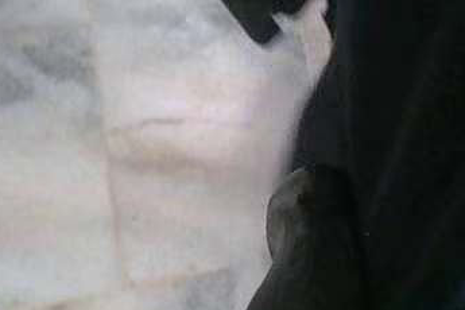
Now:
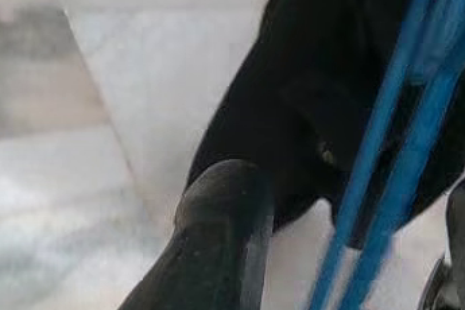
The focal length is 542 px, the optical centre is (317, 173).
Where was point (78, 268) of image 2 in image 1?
[221, 43]
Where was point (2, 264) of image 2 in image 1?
[153, 14]
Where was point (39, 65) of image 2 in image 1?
out of view
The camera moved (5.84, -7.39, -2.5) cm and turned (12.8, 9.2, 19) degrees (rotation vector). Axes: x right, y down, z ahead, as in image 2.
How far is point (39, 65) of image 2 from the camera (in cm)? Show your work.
Same point in image 1: out of view, so can't triangulate
Estimated depth: about 83.2 cm
